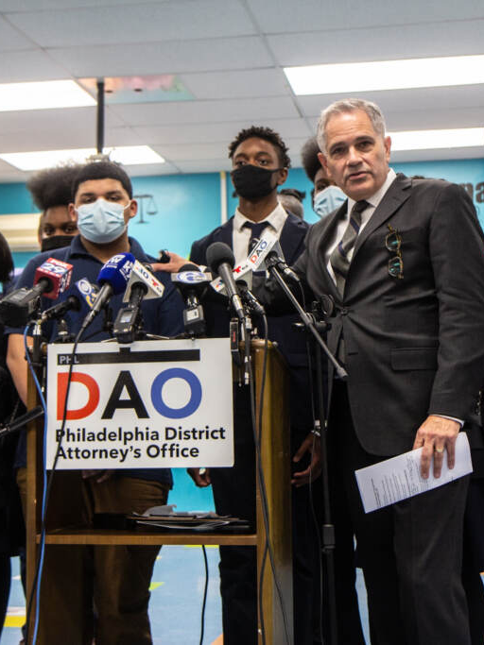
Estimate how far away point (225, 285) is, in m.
2.01
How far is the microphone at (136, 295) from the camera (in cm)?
203.9
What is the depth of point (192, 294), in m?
2.00
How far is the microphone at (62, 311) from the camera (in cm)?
205.4
